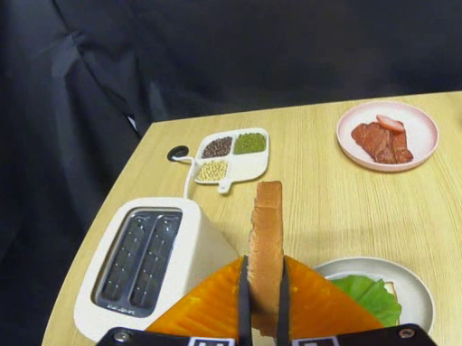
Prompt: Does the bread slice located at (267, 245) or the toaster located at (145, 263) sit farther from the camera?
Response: the toaster

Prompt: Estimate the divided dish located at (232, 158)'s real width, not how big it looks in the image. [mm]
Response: 145 millimeters

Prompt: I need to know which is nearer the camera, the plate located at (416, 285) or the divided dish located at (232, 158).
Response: the plate

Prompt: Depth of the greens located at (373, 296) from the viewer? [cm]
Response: 28.1 centimeters

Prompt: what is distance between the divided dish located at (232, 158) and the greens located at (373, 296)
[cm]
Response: 38.3 centimeters

